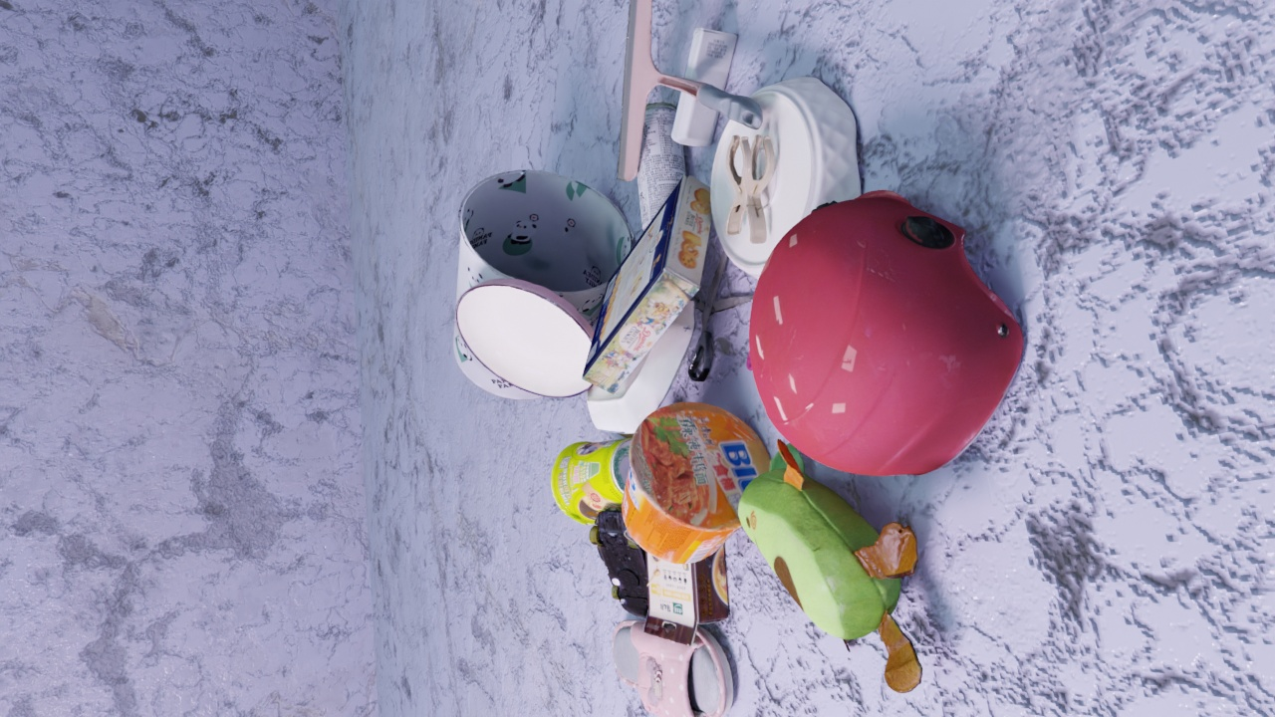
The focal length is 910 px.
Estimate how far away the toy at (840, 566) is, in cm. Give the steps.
Edges: (738, 508), (919, 662)
Physical size ~ 20.5 cm
Size in the image = sqrt((919 - 738)**2 + (662 - 508)**2) = 238 px
Depth = focal length * physical size / size in the image = 910 * 20.5 / 238 = 78.4 cm
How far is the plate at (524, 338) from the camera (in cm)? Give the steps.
Edges: (456, 310), (590, 385)
Physical size ~ 18.8 cm
Size in the image = sqrt((590 - 456)**2 + (385 - 310)**2) = 154 px
Depth = focal length * physical size / size in the image = 910 * 18.8 / 154 = 111.1 cm
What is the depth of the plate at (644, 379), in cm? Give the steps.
Edges: (589, 415), (695, 321)
Physical size ~ 16.6 cm
Size in the image = sqrt((695 - 589)**2 + (415 - 321)**2) = 142 px
Depth = focal length * physical size / size in the image = 910 * 16.6 / 142 = 106.4 cm
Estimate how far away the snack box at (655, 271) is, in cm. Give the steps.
Edges: (708, 190), (586, 381)
Physical size ~ 24.6 cm
Size in the image = sqrt((708 - 586)**2 + (381 - 190)**2) = 227 px
Depth = focal length * physical size / size in the image = 910 * 24.6 / 227 = 98.6 cm
